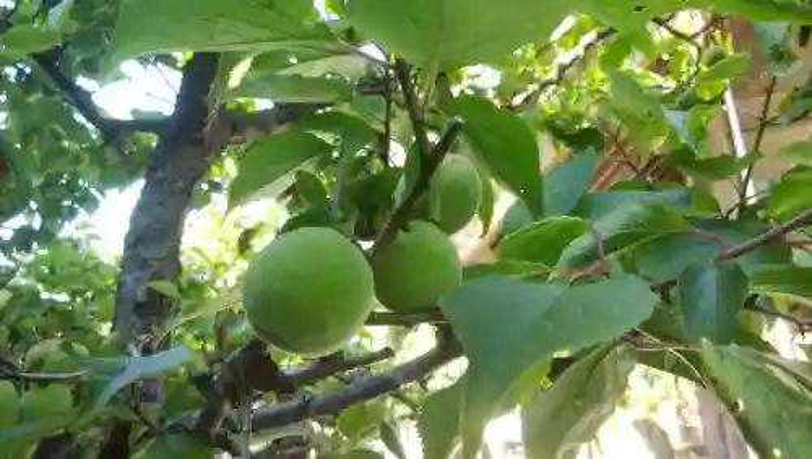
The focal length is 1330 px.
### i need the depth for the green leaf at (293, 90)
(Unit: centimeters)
~45.5 cm

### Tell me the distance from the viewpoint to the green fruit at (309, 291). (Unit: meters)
~0.406 m

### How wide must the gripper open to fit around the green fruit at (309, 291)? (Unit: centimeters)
~4.0 cm

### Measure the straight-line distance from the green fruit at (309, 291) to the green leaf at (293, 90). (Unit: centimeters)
~8.3 cm

